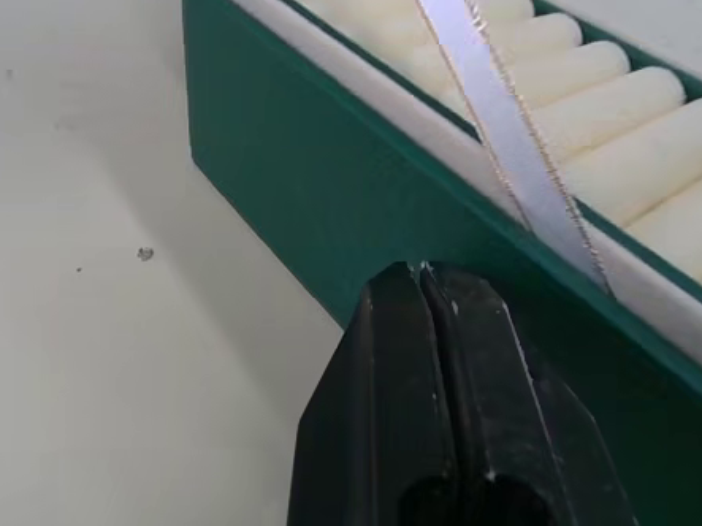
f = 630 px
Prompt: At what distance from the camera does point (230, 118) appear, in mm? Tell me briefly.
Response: In camera coordinates, point (230, 118) has a depth of 148mm.

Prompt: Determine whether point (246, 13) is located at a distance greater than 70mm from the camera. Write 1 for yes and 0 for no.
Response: 1

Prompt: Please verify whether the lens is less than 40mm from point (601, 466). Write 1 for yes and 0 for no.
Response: 0

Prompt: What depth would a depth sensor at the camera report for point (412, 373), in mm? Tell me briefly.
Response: The estimated depth of point (412, 373) from the camera is 67mm.

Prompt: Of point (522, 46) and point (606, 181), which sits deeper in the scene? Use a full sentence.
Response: Of point (522, 46) and point (606, 181), the one farther from the camera is point (522, 46).

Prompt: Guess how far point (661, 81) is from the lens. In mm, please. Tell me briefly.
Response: In this image, the depth of point (661, 81) is roughly 130mm.

